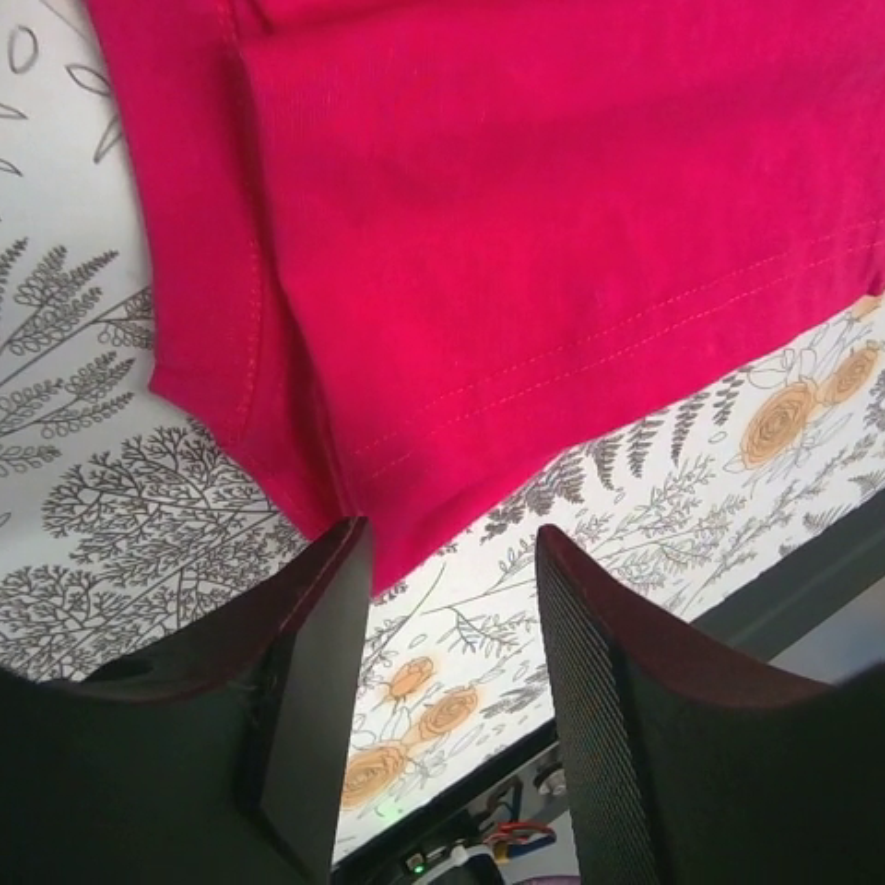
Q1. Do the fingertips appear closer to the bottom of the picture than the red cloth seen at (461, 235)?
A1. yes

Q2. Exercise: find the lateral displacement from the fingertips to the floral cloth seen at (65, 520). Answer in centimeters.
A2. left by 8.1 centimeters

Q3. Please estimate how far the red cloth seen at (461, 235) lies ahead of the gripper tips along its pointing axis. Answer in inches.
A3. 1.9 inches

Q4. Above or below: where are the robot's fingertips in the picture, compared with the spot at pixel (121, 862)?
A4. above

